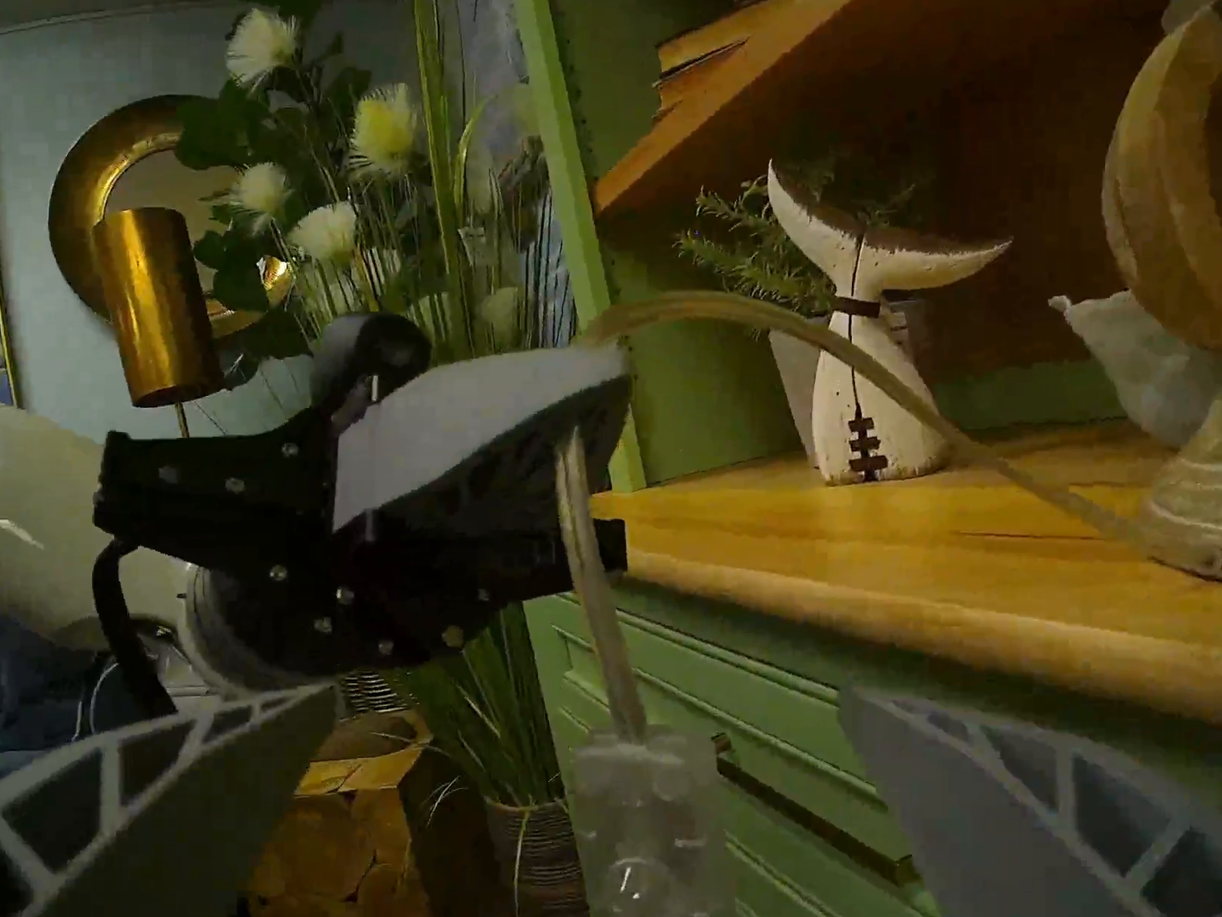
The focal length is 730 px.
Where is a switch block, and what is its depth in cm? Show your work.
Pixel: (663, 874)
Endpoints: (587, 886), (729, 868)
Apparent size = √((729 - 587)² + (886 - 868)²) = 143 px
Actual size ≈ 2.6 cm
Depth = focal length × actual size / apparent size = 730 × 2.6 / 143 = 13.3 cm
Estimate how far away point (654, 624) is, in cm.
46.8
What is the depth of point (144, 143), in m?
1.957
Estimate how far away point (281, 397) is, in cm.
219.9
